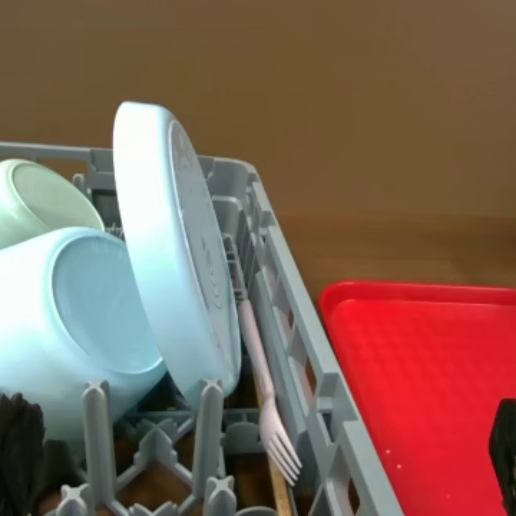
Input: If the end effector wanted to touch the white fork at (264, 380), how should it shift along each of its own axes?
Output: 0.1 cm to the left, 12.9 cm down, 16.3 cm forward
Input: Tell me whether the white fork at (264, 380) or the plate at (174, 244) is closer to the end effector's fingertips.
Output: plate
